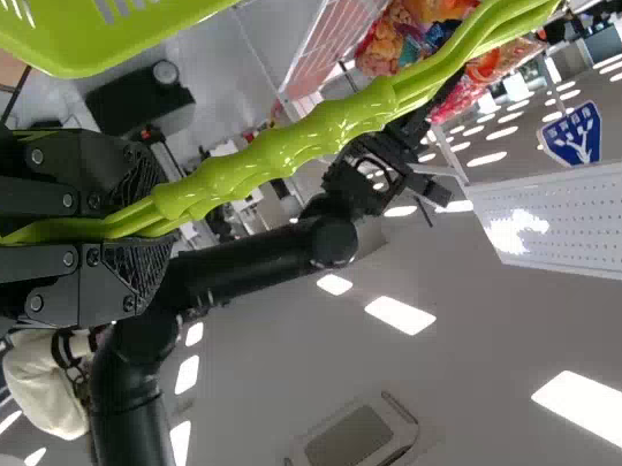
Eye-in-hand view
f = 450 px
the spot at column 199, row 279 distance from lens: 21 in
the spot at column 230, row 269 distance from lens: 22 in
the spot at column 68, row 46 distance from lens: 11 in
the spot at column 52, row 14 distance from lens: 11 in
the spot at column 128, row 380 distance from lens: 19 in
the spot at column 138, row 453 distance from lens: 19 in
